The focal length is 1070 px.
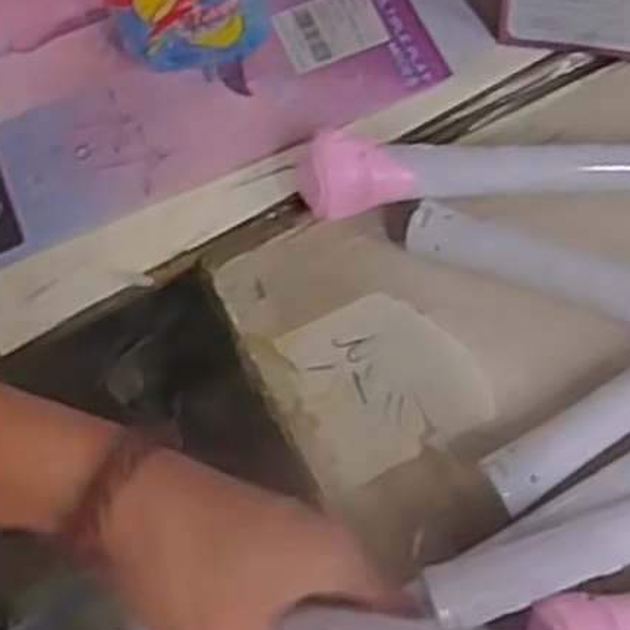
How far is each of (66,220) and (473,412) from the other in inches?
10.62

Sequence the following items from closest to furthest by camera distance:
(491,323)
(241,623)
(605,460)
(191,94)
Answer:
(241,623) < (605,460) < (491,323) < (191,94)

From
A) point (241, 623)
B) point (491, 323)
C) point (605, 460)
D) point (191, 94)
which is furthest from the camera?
point (191, 94)

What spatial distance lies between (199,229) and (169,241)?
19 millimetres

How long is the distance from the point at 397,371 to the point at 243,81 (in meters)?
0.213

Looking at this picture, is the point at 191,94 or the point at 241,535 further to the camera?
the point at 191,94

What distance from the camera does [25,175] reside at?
0.676m

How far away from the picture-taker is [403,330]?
2.050 ft

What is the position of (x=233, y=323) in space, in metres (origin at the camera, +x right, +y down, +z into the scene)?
(-0.047, 0.004, 0.640)

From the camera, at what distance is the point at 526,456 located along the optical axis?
22.21 inches

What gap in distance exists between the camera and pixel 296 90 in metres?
0.682

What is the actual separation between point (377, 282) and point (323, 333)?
44 mm

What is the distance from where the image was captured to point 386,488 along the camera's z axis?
0.591 metres

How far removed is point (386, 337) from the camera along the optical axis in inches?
24.58

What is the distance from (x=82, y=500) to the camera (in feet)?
1.212

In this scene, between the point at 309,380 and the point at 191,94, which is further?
the point at 191,94

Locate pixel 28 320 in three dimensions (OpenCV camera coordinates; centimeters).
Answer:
(-16.6, 0.2, 64.9)

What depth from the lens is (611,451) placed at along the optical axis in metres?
0.564

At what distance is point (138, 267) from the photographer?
647 millimetres

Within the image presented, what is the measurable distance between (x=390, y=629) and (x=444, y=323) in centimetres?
29.0

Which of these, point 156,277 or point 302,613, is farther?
point 156,277

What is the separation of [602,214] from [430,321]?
0.124m

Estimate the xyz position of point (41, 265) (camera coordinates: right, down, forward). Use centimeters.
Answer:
(-16.0, -3.0, 65.2)
